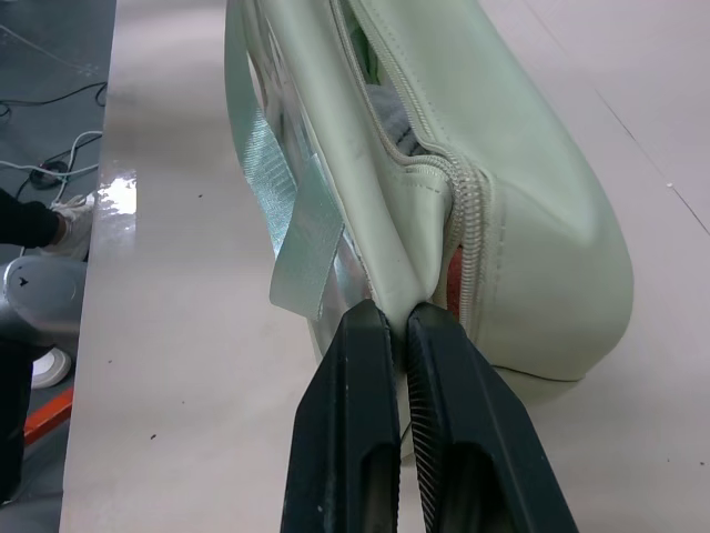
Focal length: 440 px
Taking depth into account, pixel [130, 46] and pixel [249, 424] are 35 centimeters apart.
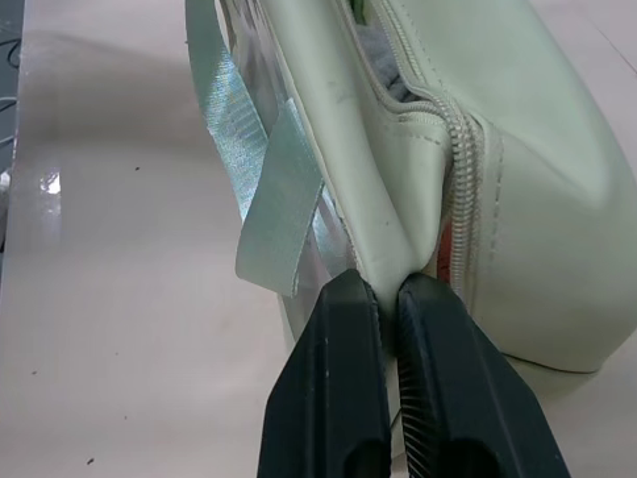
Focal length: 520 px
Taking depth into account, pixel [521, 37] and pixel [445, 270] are 7 centimeters apart.
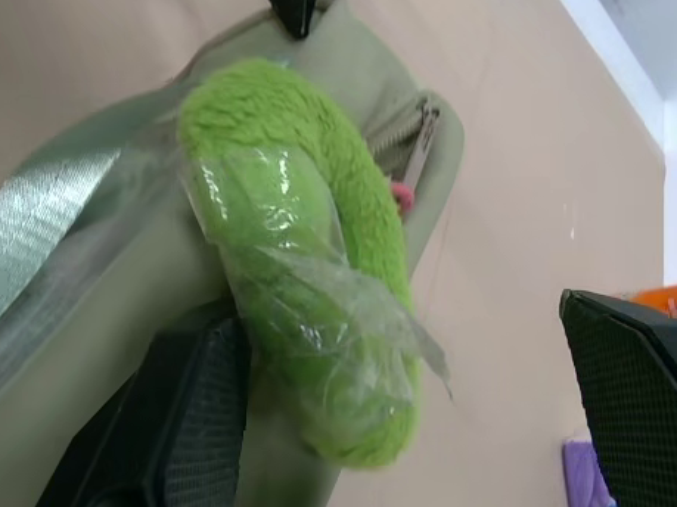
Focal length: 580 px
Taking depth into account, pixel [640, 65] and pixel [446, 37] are 50 centimeters apart.
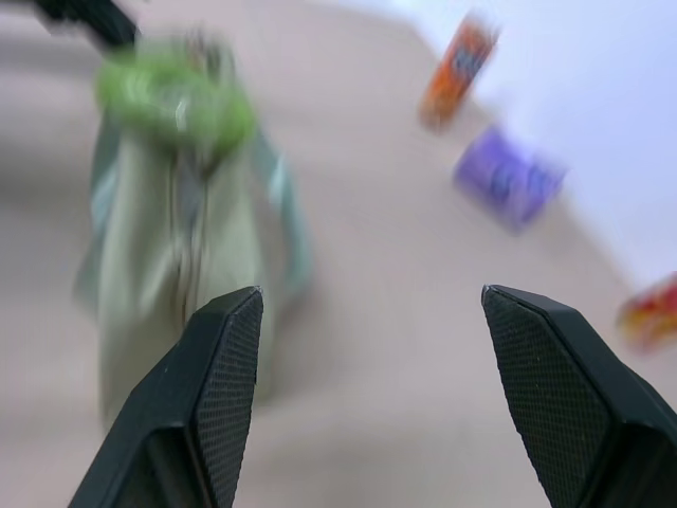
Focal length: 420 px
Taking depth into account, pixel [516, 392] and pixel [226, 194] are 18 centimeters apart.
